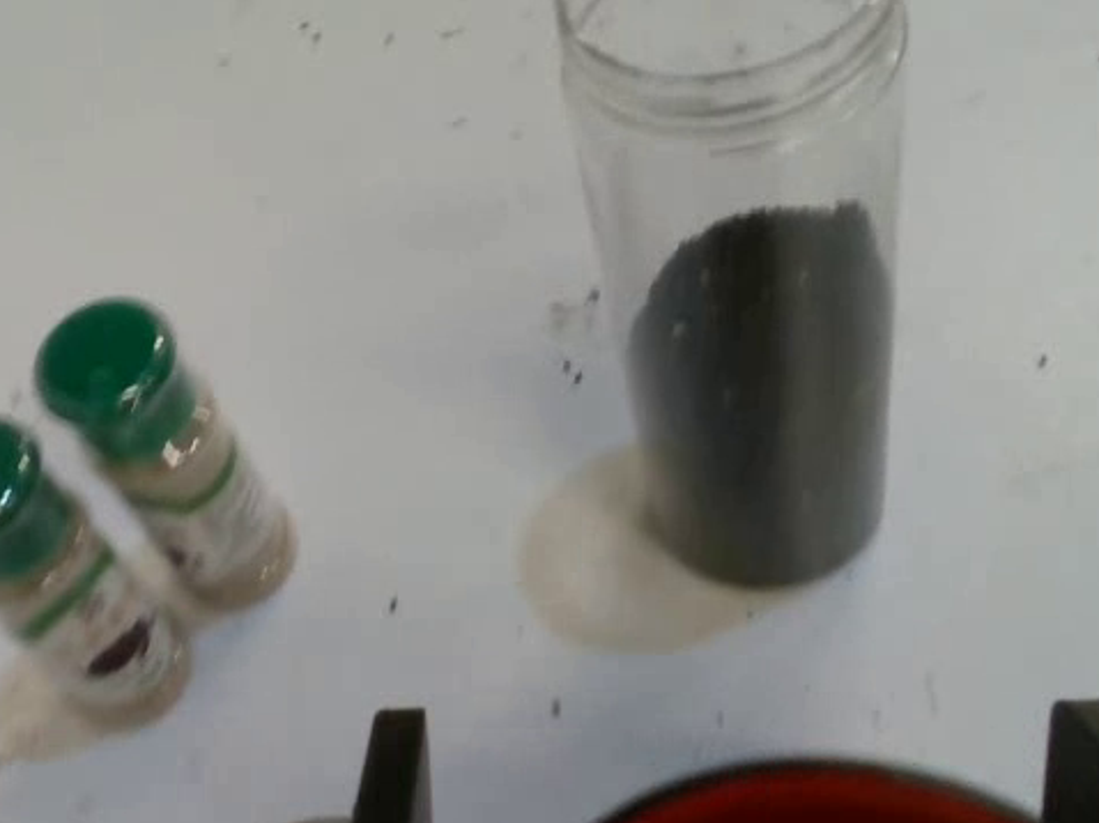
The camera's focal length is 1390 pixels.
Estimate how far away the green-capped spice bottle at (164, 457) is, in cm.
37.8
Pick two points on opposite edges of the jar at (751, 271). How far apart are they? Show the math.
Physical size ≈ 6.1 cm
Endpoints: (603, 271), (893, 271)
Apparent size = 893 − 603 = 290 px
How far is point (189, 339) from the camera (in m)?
0.493
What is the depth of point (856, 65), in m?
0.245
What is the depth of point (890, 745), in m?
0.356
